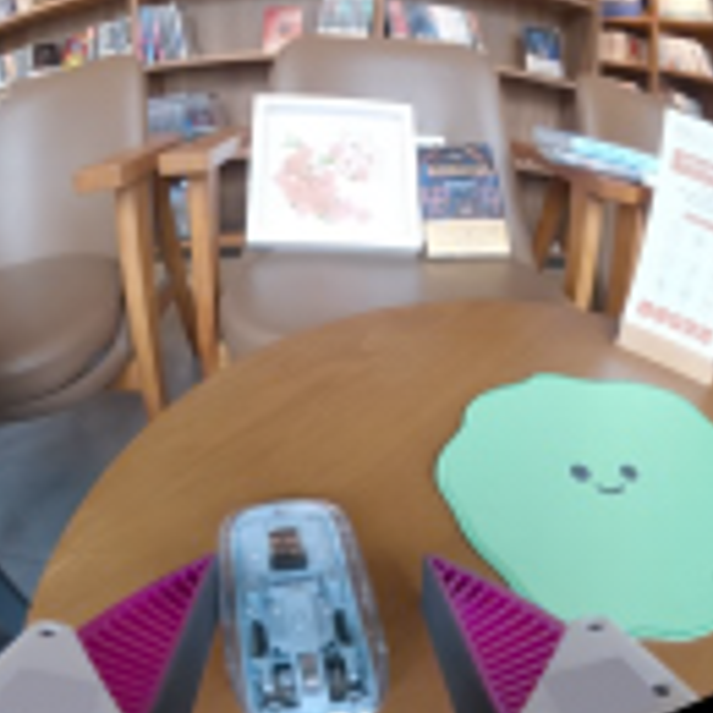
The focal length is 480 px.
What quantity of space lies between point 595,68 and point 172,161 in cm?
181.2

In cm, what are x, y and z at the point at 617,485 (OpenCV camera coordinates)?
(15.6, 7.4, 24.8)

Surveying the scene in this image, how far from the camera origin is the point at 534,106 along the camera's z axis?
1838 mm

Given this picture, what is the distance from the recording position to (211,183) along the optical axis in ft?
2.146

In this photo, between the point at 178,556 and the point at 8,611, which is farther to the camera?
the point at 8,611

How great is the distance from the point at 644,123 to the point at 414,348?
3.256ft

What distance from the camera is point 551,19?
1.591m

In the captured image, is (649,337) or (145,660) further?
(649,337)

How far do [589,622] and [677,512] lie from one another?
18.8 cm

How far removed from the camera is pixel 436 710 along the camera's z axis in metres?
0.147

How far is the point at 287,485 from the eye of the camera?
245 millimetres

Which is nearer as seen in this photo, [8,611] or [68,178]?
[8,611]

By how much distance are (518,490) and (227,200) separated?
68.89 inches

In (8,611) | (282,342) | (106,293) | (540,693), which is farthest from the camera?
(106,293)

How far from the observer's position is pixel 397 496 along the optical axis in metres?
0.242

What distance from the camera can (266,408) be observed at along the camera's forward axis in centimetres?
29.8

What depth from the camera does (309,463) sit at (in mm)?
259

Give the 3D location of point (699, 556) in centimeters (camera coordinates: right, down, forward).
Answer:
(19.7, 10.8, 20.0)

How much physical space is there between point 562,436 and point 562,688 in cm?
23.0

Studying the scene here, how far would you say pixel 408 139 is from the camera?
0.805 m

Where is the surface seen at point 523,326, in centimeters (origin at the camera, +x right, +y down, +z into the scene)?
(14.8, -2.8, 40.7)

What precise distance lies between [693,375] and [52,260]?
101.2 cm

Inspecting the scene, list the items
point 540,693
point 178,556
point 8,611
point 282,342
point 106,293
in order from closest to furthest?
1. point 540,693
2. point 178,556
3. point 282,342
4. point 8,611
5. point 106,293
